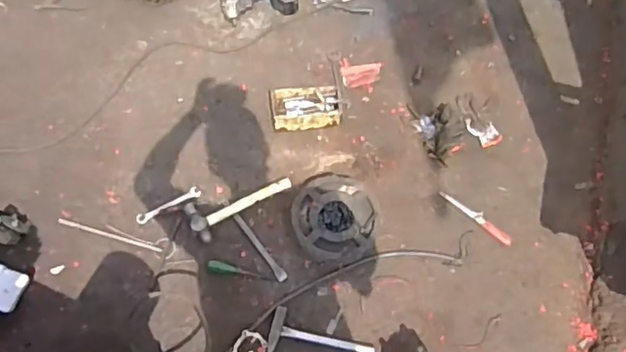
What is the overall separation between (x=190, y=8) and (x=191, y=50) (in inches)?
6.65

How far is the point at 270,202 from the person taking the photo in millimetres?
1638

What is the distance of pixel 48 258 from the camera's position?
157.0 centimetres

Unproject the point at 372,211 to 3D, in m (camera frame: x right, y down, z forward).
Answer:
(0.164, 0.097, 1.592)

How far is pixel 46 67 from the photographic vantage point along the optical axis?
1.827 m

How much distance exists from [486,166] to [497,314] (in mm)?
449

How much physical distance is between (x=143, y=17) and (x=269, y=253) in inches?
34.84

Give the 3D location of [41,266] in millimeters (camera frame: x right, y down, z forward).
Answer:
(-697, 234, 1554)

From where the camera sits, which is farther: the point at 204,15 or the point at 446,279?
the point at 204,15

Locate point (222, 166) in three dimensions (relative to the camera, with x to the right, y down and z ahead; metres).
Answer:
(-0.255, -0.027, 1.703)

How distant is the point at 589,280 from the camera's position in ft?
5.152

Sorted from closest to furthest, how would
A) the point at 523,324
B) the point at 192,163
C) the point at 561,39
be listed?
the point at 523,324 < the point at 192,163 < the point at 561,39

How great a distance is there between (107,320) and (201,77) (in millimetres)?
757

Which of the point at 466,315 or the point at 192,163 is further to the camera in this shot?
the point at 192,163

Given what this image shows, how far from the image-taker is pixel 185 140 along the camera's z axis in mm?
1732

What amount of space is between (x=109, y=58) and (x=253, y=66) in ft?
1.433

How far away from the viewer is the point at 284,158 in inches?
67.88

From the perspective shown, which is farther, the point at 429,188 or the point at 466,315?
the point at 429,188

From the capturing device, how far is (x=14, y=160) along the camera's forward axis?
5.484 ft

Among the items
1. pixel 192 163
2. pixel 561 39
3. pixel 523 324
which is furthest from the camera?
pixel 561 39

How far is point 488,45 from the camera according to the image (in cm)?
192.7

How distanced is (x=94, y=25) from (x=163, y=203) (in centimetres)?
66.9

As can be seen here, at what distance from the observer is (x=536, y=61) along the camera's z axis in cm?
192.9
